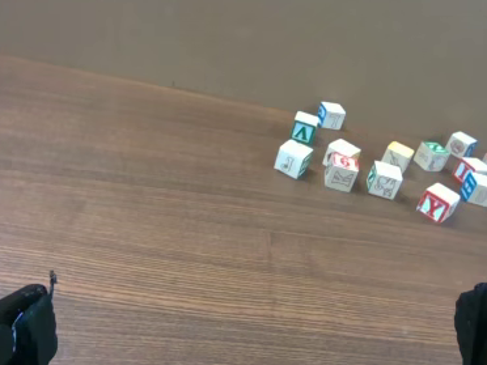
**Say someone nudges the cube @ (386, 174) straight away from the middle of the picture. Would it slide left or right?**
right

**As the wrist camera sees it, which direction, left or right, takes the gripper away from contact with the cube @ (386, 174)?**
left

